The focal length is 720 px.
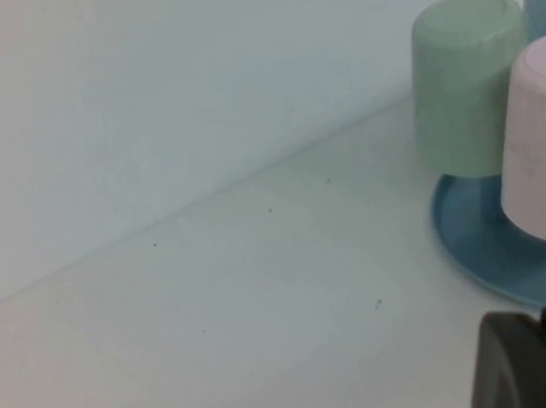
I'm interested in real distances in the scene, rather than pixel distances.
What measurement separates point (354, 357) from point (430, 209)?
0.13 m

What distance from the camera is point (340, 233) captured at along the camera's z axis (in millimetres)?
522

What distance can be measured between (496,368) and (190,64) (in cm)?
44.5

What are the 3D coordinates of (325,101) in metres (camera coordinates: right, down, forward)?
(0.043, -0.086, 0.599)

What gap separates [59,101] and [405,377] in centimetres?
29.2

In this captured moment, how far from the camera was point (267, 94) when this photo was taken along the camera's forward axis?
0.57m

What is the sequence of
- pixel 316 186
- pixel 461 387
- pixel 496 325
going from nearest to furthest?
pixel 496 325
pixel 461 387
pixel 316 186

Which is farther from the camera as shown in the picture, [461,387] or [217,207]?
[217,207]

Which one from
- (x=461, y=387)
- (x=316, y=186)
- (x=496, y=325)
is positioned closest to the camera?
(x=496, y=325)

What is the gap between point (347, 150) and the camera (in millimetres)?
596

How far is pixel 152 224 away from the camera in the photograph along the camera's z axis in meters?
0.59

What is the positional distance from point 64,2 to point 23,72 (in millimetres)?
55

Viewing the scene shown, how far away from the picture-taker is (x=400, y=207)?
1.729ft

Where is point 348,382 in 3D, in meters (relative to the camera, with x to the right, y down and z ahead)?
(0.044, 0.104, 0.425)

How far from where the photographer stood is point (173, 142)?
0.56 meters

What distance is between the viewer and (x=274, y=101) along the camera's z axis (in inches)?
22.63

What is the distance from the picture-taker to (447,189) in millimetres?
523

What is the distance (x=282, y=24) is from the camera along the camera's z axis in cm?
53.4

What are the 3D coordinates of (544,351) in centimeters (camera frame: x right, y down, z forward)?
(3.6, 2.0, 9.8)

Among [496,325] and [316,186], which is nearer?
[496,325]

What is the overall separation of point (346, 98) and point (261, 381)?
267mm

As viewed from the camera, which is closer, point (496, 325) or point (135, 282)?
point (496, 325)

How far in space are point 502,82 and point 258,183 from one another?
9.45 inches
